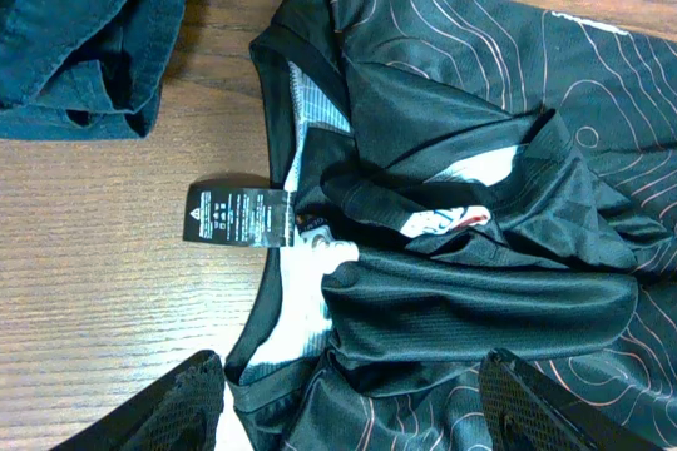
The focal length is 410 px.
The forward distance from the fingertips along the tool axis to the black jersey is 5.6 inches.
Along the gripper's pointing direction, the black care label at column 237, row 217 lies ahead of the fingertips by 4.6 inches.
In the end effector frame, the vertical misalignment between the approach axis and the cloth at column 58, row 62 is 2.4 inches up.
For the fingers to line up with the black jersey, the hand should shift 5.1 inches to the right.
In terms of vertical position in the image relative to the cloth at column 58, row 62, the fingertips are further down.
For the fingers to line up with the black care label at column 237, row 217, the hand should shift 2.3 inches to the left.
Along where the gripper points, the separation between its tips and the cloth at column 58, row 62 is 3.0 inches.
